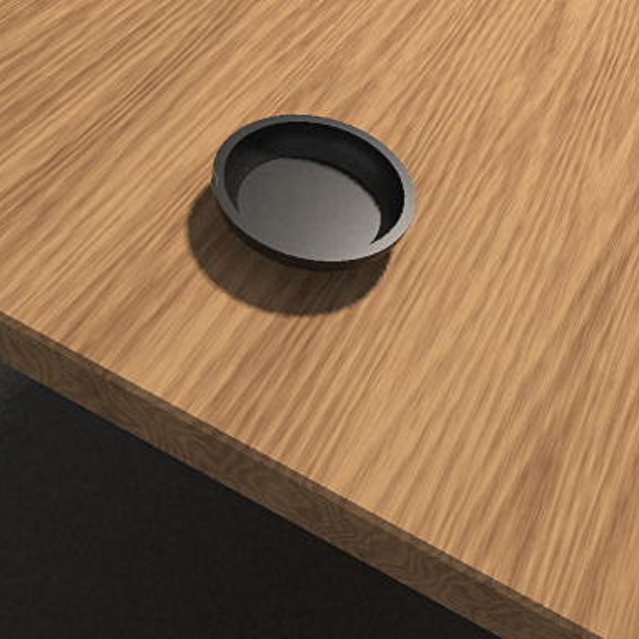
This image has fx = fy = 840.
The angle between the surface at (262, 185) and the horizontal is 0 degrees.
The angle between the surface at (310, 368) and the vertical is 90 degrees.
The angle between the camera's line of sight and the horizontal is 52 degrees.
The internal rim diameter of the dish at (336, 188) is 3 inches.
